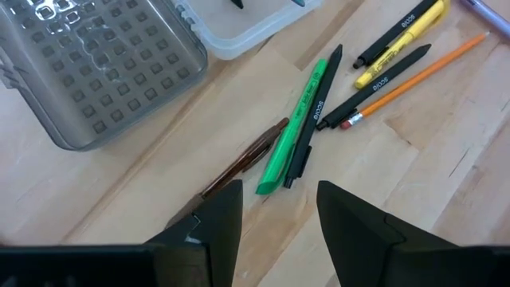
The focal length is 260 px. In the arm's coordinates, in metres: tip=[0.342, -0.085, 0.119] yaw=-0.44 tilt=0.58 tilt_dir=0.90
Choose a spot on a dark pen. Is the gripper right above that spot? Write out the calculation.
Dark pen: at (304, 148)
Where the gripper would land: (250, 197)
Error right in the picture: about 0.047 m
Error up in the picture: about 0.041 m
Picture right, in the arm's axes = (cos(yaw), sin(yaw)) = (cos(-0.44), sin(-0.44)) = (0.905, -0.426)
Picture up, in the arm's axes = (-sin(yaw), cos(yaw)) = (0.426, 0.905)
Move = error right * picture right + error up * picture up = 0.047 * (0.905, -0.426) + 0.041 * (0.426, 0.905) = (0.060, 0.017) m
New position = tip + move = (0.342, -0.085) + (0.060, 0.017) = (0.402, -0.068) m
Distance to move = sqrt(0.060^2 + 0.017^2) = 0.062 m
Lined up (within 0.02 m)? 0.062 >= 0.02, so no
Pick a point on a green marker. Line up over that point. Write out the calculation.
Green marker: at (273, 176)
Where the gripper would land: (250, 197)
Error right in the picture: about 0.019 m
Error up in the picture: about 0.017 m
Picture right, in the arm's axes = (cos(yaw), sin(yaw)) = (cos(-0.44), sin(-0.44)) = (0.905, -0.426)
Picture up, in the arm's axes = (-sin(yaw), cos(yaw)) = (0.426, 0.905)
Move = error right * picture right + error up * picture up = 0.019 * (0.905, -0.426) + 0.017 * (0.426, 0.905) = (0.024, 0.007) m
New position = tip + move = (0.342, -0.085) + (0.024, 0.007) = (0.366, -0.078) m
Distance to move = sqrt(0.024^2 + 0.007^2) = 0.025 m
Already lined up (within 0.02 m)? 0.025 >= 0.02, so no
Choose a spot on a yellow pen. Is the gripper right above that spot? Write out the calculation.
Yellow pen: at (425, 21)
Where the gripper would land: (250, 197)
Error right in the picture: about 0.174 m
Error up in the picture: about 0.172 m
Picture right, in the arm's axes = (cos(yaw), sin(yaw)) = (cos(-0.44), sin(-0.44)) = (0.905, -0.426)
Picture up, in the arm's axes = (-sin(yaw), cos(yaw)) = (0.426, 0.905)
Move = error right * picture right + error up * picture up = 0.174 * (0.905, -0.426) + 0.172 * (0.426, 0.905) = (0.231, 0.082) m
New position = tip + move = (0.342, -0.085) + (0.231, 0.082) = (0.573, -0.003) m
Distance to move = sqrt(0.231^2 + 0.082^2) = 0.245 m
Lined up (within 0.02 m)? 0.245 >= 0.02, so no
